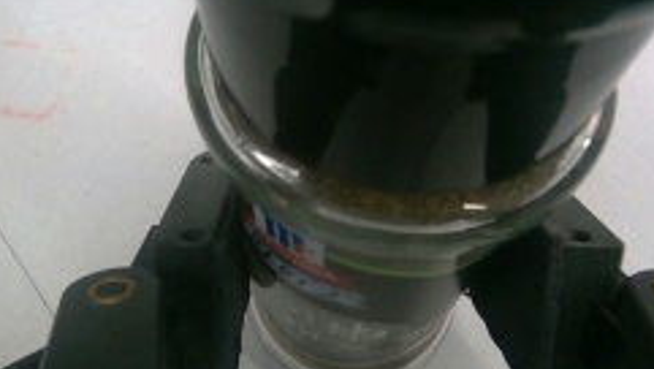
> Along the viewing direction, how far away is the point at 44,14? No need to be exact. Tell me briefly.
The depth at the point at 44,14 is 0.16 meters.
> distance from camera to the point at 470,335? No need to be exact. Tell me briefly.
The depth of the point at 470,335 is 0.13 meters.
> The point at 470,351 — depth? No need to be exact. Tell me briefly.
The depth of the point at 470,351 is 0.13 meters.
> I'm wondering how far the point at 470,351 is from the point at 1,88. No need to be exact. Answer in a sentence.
The distance from the point at 1,88 to the point at 470,351 is 0.14 meters.
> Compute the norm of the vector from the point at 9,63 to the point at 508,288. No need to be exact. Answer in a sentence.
The actual distance between the point at 9,63 and the point at 508,288 is close to 0.14 meters.
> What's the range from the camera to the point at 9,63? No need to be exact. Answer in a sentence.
The range from the camera to the point at 9,63 is 0.16 meters.
